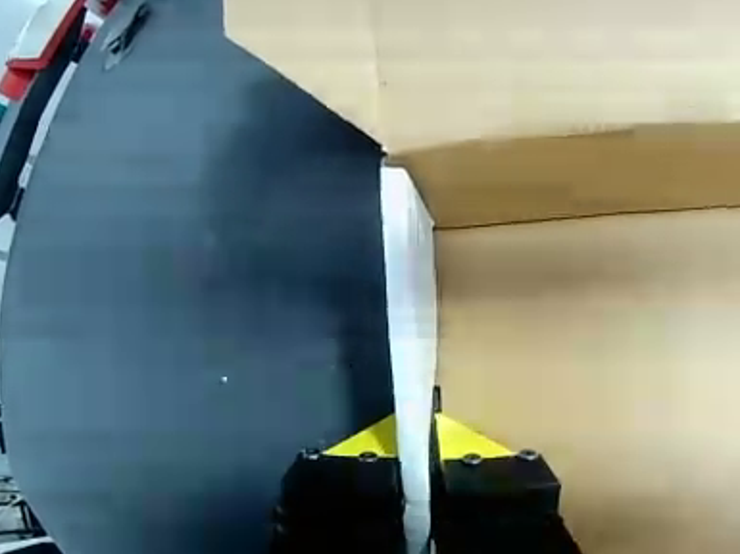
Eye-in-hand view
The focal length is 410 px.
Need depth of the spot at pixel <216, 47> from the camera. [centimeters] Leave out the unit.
20.4
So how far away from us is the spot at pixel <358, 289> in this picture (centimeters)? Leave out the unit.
12.4
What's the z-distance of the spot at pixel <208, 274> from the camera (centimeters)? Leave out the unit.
15.6
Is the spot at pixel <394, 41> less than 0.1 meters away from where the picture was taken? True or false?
True
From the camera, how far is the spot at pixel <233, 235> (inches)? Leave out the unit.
6.1
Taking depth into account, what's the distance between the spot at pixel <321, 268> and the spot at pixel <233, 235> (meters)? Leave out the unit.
0.046
